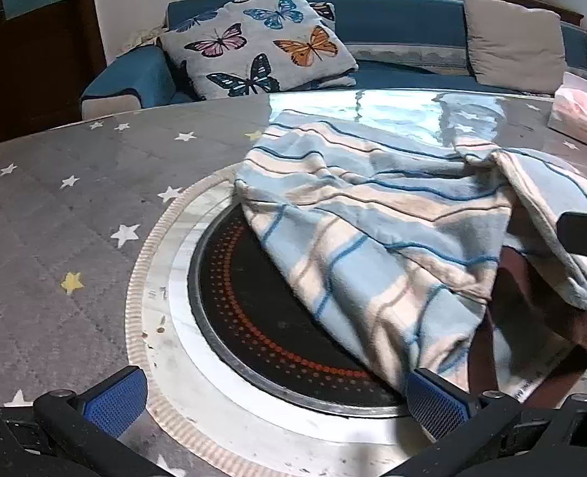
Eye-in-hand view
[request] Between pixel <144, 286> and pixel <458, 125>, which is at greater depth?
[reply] pixel <458, 125>
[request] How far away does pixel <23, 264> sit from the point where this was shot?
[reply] 11.1 inches
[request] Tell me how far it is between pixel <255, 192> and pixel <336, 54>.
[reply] 51.7 inches
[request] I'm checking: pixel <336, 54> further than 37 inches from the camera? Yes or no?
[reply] yes
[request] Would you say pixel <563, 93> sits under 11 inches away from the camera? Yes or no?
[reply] no
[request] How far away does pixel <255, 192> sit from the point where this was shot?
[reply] 12.5 inches
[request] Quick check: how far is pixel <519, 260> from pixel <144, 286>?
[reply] 9.4 inches
